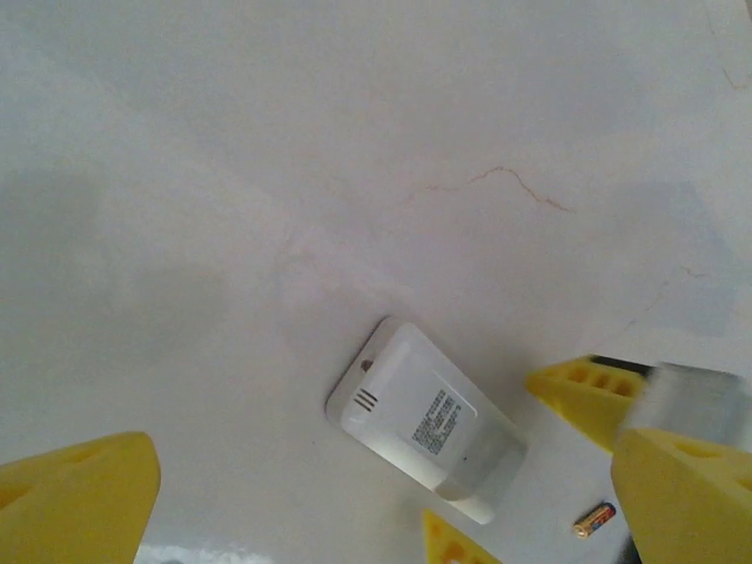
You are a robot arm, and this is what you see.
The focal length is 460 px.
- the battery at (604, 511) lateral offset from jaws: 17 centimetres to the right
- the battery at (604, 511) approach depth from the gripper tips: 16 centimetres
- Cam view up-or-down from the tool axis for the battery at (604, 511): down
